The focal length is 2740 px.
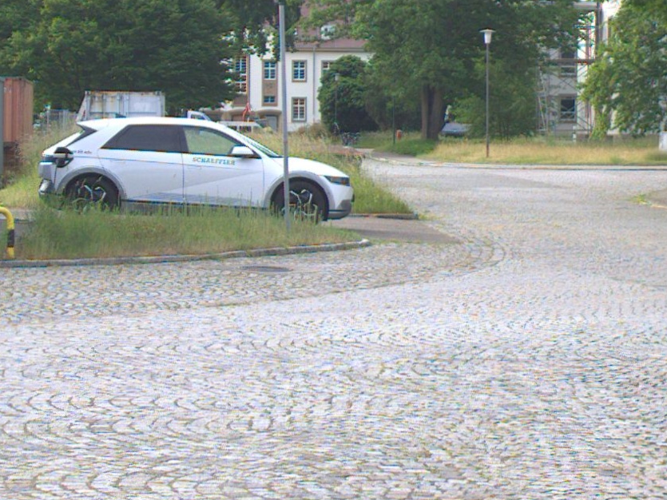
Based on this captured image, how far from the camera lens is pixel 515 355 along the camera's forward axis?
18877mm

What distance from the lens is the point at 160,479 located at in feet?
40.0

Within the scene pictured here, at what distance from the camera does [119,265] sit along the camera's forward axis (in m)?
30.7

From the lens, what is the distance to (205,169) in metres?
39.4

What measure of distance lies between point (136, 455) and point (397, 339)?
6916mm

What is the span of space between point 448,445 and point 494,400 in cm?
231

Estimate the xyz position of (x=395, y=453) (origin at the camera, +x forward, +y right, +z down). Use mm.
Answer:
(13372, 304, 982)

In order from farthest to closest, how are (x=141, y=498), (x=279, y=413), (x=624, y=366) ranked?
(x=624, y=366)
(x=279, y=413)
(x=141, y=498)

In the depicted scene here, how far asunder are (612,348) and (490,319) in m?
2.65

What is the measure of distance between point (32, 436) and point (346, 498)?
2.70m

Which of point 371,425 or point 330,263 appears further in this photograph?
point 330,263

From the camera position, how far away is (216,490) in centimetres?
1199

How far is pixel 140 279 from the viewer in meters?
28.9

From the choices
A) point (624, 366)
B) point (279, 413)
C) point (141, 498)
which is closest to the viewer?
point (141, 498)

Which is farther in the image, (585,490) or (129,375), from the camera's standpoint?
(129,375)

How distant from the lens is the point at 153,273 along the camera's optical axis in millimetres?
29718

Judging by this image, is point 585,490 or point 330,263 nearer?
point 585,490

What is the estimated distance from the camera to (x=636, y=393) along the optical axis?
1697 centimetres

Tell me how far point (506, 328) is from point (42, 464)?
8.74 metres

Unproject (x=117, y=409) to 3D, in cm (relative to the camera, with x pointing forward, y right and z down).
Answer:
(1514, -120, 87)

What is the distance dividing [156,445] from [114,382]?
3.13m

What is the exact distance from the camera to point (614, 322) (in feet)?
71.5

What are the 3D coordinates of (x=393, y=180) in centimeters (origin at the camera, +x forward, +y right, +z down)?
(4787, 104, -121)
